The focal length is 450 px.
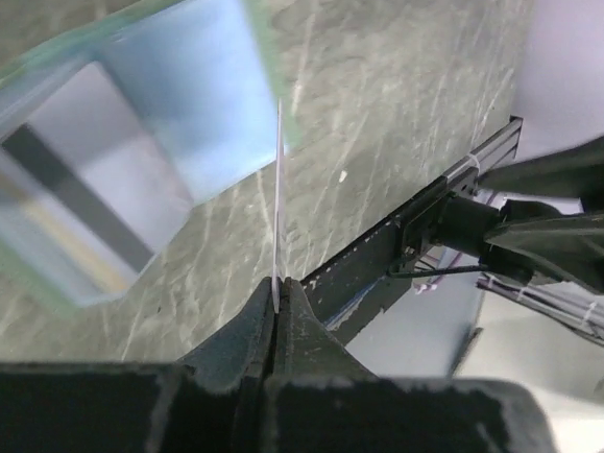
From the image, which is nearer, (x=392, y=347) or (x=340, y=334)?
(x=340, y=334)

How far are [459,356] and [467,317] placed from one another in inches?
3.87

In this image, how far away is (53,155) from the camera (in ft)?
0.552

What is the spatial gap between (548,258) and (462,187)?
1.286 ft

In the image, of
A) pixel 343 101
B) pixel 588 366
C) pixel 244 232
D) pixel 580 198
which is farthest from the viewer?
pixel 588 366

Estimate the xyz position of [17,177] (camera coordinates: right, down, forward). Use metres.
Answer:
(-0.102, -0.017, 0.160)

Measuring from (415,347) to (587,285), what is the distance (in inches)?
19.24

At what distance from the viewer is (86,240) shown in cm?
18.8

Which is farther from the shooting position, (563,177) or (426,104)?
(426,104)

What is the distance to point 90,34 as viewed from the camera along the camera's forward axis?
0.605ft

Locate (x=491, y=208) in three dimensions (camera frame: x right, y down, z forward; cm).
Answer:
(21.6, -2.1, 51.2)

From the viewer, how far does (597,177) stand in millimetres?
203

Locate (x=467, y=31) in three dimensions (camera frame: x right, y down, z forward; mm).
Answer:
(170, -199, 461)

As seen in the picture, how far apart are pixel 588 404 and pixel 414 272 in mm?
807

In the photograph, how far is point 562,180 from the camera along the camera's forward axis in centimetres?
20.3

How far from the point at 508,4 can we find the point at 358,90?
12.01 inches

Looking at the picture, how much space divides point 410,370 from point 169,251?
55.2 centimetres

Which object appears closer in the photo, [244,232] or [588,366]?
[244,232]

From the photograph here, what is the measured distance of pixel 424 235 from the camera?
518 mm

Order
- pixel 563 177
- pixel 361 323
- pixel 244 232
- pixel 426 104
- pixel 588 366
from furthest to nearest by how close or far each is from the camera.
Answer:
1. pixel 588 366
2. pixel 361 323
3. pixel 426 104
4. pixel 244 232
5. pixel 563 177

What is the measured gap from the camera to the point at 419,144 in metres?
0.462

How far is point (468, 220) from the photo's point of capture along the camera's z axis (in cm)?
50.9

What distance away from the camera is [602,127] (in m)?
0.649
